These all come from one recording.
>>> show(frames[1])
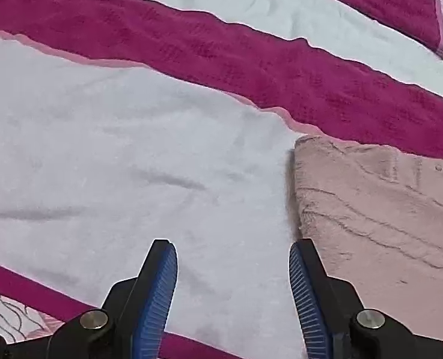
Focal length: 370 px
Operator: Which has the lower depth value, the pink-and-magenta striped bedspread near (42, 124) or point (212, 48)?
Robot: The pink-and-magenta striped bedspread near (42, 124)
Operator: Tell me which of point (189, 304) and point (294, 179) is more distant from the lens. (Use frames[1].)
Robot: Point (294, 179)
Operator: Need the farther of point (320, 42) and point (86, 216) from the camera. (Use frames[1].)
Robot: Point (320, 42)
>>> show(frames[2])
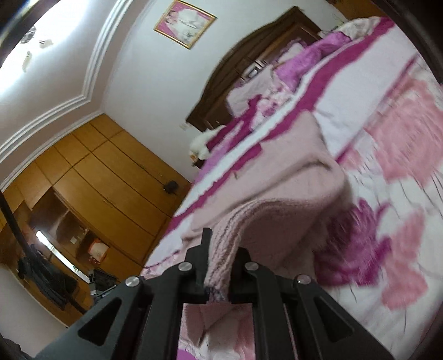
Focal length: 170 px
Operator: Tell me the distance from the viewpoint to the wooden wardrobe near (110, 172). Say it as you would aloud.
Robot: Two hundred seven centimetres
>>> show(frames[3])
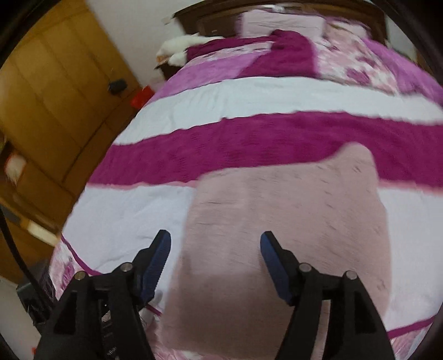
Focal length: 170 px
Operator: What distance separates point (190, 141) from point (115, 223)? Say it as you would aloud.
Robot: Twenty-five centimetres
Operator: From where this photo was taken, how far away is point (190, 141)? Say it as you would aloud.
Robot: Thirty-eight centimetres
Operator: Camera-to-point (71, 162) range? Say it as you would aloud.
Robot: One hundred seventeen centimetres
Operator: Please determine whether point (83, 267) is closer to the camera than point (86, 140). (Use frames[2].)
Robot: Yes
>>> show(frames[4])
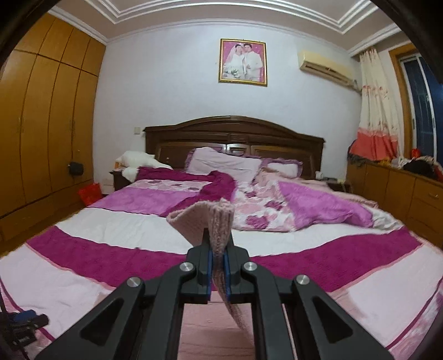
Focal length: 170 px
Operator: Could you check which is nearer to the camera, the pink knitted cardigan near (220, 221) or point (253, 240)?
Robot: The pink knitted cardigan near (220, 221)
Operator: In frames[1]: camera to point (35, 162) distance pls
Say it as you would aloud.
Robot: Twenty-one centimetres
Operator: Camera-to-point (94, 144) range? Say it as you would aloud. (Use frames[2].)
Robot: Two hundred eight centimetres
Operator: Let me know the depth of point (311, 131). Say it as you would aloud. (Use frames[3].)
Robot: Twenty-six centimetres
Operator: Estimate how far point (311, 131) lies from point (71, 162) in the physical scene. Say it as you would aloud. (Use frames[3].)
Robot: One hundred seventy-nine centimetres
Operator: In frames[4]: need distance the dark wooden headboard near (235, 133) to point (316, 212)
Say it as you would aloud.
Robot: One hundred thirty-seven centimetres
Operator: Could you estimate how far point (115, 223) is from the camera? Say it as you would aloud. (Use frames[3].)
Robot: Thirty-one centimetres
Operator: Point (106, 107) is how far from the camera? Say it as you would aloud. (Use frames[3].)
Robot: One hundred forty-four centimetres
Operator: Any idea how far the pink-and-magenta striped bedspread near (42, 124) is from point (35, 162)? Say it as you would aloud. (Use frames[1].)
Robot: Four centimetres
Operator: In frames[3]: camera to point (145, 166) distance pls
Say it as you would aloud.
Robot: Thirty-nine centimetres
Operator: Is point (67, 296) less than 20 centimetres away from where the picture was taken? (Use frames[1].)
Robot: Yes
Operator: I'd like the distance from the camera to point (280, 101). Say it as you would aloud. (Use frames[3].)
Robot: Thirty-four centimetres
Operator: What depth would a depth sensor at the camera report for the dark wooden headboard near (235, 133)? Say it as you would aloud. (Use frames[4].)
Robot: One hundred seventy-three centimetres
